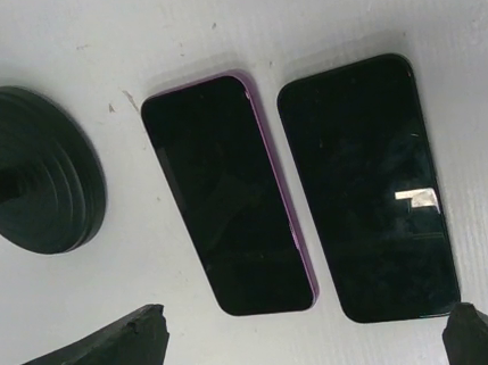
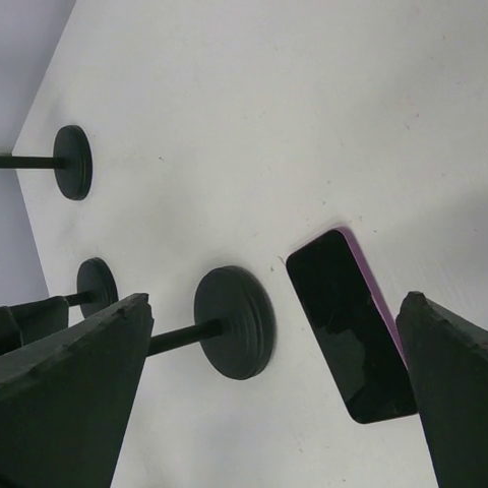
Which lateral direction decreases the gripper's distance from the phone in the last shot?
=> right
